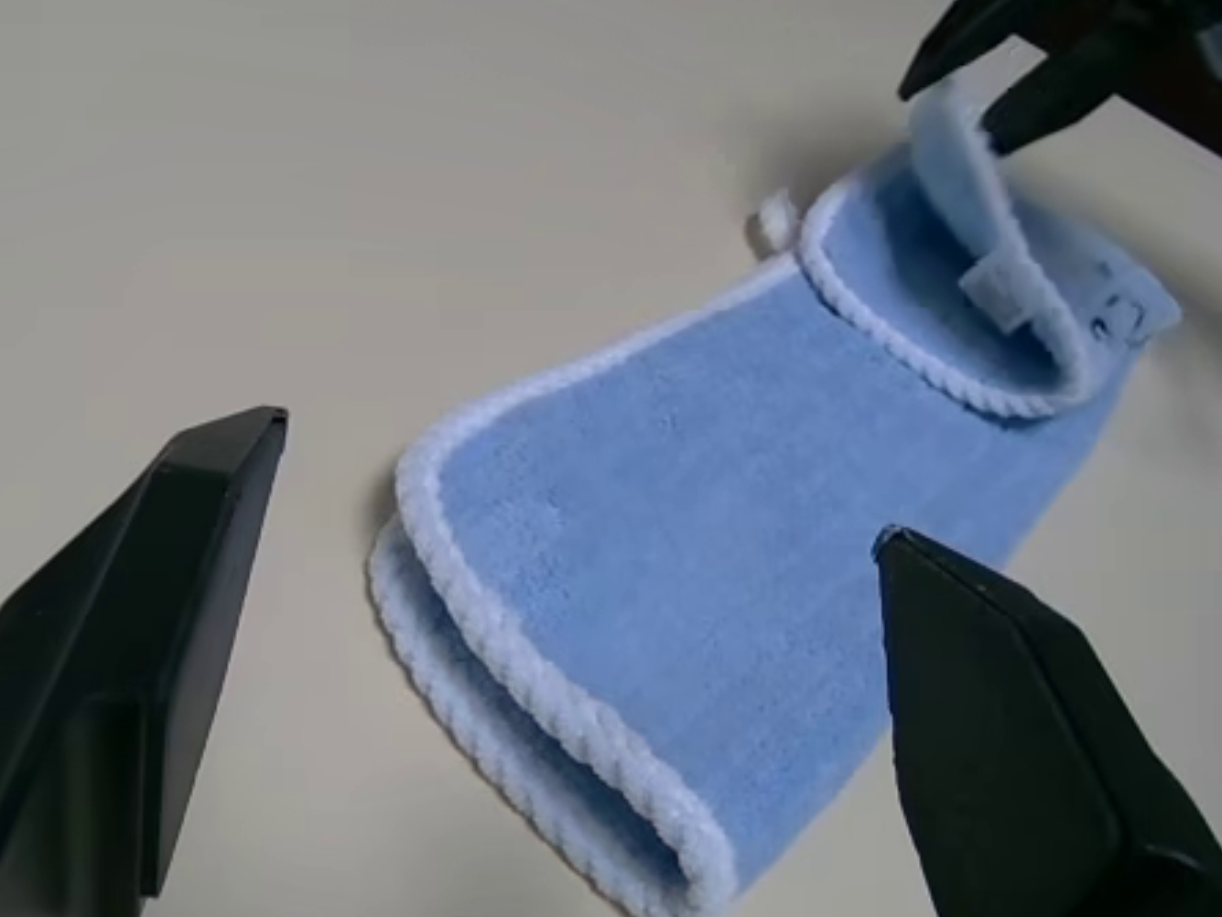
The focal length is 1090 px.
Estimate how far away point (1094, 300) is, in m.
0.409
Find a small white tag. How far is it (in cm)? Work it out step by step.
Position in the image: (992, 281)
Edge pixels: (976, 264), (1028, 317)
Apparent size = √((1028 − 976)² + (317 − 264)²) = 74 px
Real size ≈ 2.5 cm
Distance from the camera = focal length × real size ÷ apparent size = 1090 × 2.5 ÷ 74 = 36.8 cm
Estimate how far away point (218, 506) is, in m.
0.101
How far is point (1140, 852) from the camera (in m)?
0.079
